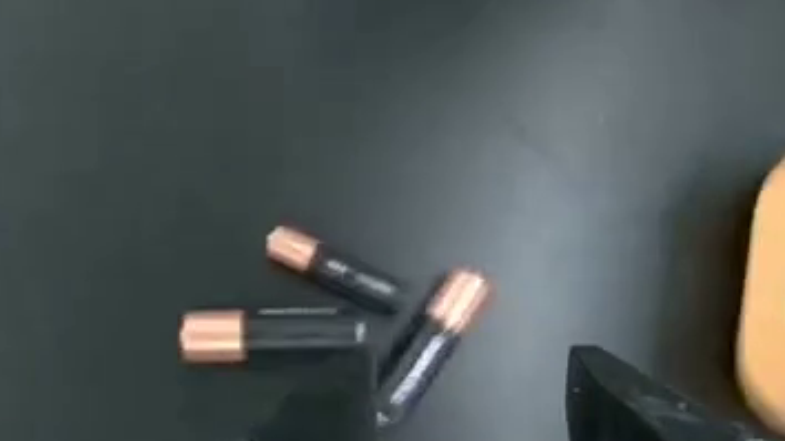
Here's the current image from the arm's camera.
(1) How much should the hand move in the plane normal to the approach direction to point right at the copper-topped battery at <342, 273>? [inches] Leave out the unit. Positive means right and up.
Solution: [-1.0, -0.9]
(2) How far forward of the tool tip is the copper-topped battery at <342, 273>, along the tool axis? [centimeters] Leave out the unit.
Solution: 10.0
